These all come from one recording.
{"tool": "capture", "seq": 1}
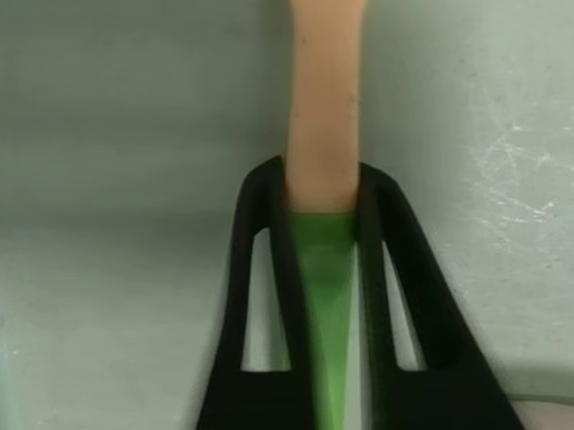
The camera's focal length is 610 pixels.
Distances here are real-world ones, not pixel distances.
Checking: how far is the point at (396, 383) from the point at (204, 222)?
It's about 6 centimeters.

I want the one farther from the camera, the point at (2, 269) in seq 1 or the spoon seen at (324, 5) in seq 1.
It would be the point at (2, 269) in seq 1.

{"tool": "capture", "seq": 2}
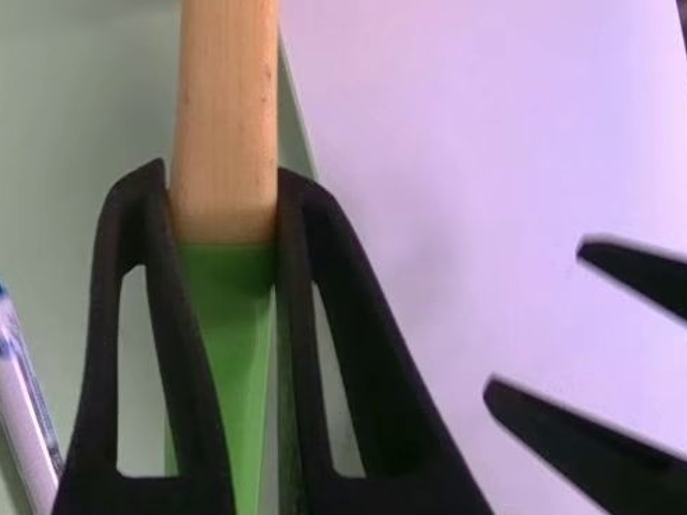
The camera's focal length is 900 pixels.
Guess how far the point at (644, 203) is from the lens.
Estimated at 65 centimeters.

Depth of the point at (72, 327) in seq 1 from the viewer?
Roughly 14 centimeters from the viewpoint.

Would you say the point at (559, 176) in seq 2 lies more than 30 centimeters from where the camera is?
yes

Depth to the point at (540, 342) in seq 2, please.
The depth is 56 centimeters.

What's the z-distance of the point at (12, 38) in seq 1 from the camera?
About 11 centimeters from the camera.

